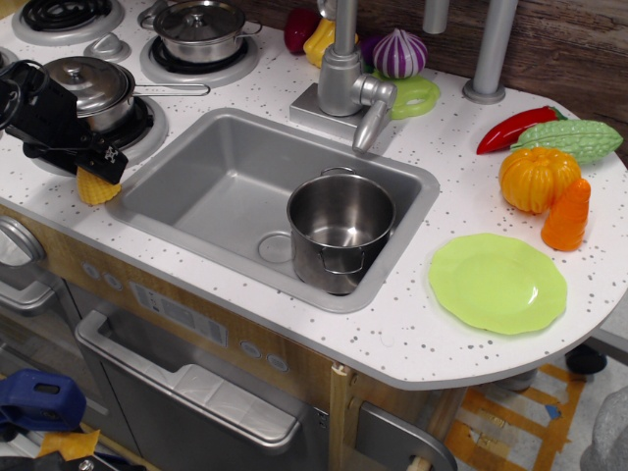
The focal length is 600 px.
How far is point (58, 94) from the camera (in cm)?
46.1
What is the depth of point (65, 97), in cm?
46.7
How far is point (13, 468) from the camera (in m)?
0.205
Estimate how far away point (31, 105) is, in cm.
44.2
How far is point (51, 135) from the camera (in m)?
0.462
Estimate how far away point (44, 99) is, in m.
0.451
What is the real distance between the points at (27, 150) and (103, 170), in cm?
7.1
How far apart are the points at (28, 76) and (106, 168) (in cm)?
9.4
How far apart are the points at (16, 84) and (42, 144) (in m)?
0.051
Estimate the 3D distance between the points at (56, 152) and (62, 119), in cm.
5.6
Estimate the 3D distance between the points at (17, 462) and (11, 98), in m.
0.279
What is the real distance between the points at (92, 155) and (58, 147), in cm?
2.6
